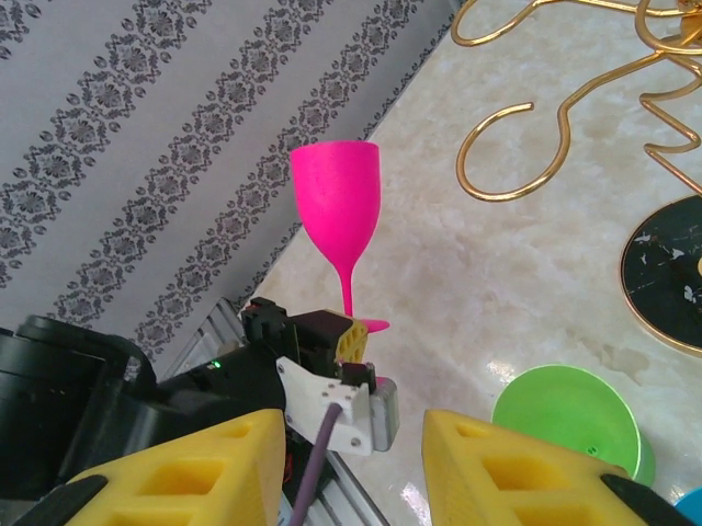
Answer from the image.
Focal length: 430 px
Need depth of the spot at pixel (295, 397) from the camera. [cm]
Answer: 28.3 centimetres.
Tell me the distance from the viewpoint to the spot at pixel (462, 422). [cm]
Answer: 8.2 centimetres.
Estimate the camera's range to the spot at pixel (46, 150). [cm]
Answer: 56.4 centimetres.
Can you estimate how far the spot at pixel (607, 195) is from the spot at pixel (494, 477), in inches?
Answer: 19.1 inches.
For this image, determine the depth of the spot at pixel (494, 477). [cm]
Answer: 7.0 centimetres.
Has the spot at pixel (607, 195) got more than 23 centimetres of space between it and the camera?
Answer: Yep.
